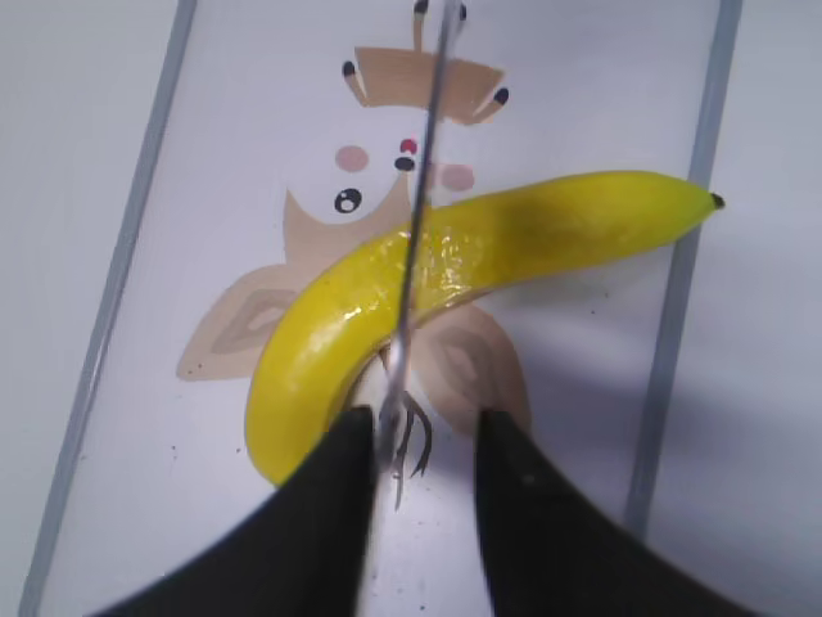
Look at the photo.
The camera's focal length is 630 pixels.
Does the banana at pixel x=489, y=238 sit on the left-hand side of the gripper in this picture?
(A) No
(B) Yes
A
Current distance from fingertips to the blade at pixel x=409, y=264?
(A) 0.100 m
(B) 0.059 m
A
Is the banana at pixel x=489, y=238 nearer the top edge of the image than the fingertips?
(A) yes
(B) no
A
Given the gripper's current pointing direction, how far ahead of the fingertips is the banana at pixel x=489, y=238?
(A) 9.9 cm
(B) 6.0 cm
A
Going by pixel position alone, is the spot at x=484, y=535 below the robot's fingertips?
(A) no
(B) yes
B
